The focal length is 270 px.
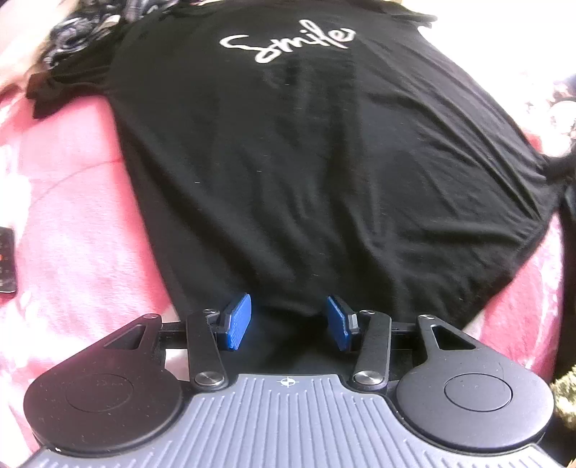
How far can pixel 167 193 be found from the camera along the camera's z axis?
0.169 metres

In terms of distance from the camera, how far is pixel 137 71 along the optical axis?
0.212m

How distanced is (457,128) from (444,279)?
0.556ft

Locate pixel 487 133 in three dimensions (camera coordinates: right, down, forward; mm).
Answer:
(226, -121, 240)

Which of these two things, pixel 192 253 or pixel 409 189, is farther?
pixel 409 189

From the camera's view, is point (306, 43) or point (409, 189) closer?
point (409, 189)

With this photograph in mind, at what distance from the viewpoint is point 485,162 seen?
219mm

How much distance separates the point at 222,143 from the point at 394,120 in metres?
0.151

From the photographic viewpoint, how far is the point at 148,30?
25.0 cm

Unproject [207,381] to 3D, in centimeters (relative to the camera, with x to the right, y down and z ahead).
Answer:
(-2.2, 3.8, 6.1)

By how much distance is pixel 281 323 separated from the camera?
0.490 feet

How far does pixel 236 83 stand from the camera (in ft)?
0.705

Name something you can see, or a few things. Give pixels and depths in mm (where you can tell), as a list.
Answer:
- black-and-white patterned cloth (79, 32)
- black T-shirt (306, 161): 190 mm
- pink blanket (71, 223): 152 mm

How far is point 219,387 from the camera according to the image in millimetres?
60

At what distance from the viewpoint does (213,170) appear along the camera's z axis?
0.179m

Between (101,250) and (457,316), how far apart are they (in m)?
0.252

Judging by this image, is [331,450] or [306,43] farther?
[306,43]

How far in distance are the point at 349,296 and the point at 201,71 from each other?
0.790 ft
